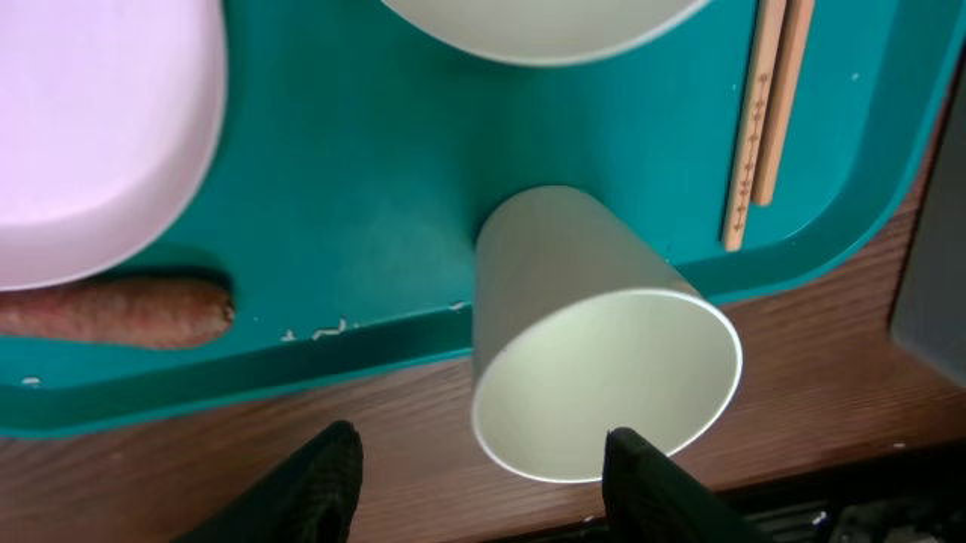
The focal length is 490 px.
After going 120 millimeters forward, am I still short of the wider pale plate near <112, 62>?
no

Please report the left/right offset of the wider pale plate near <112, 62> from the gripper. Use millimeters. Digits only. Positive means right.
-112

